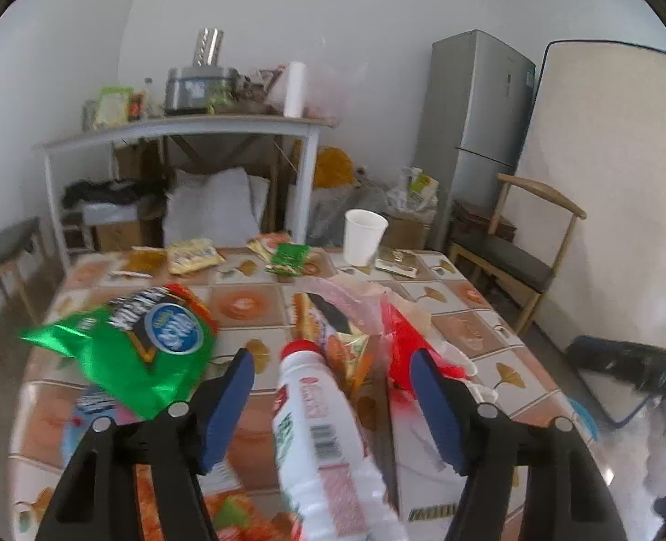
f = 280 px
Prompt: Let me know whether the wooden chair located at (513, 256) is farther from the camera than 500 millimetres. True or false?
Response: true

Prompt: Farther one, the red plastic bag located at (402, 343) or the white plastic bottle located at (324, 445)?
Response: the red plastic bag

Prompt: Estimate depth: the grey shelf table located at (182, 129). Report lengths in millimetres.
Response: 722 millimetres

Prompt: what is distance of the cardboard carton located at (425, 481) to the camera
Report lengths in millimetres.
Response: 152 millimetres

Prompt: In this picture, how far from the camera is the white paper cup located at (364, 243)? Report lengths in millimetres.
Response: 480 millimetres

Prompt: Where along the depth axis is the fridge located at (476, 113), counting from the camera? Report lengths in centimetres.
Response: 140.7 centimetres

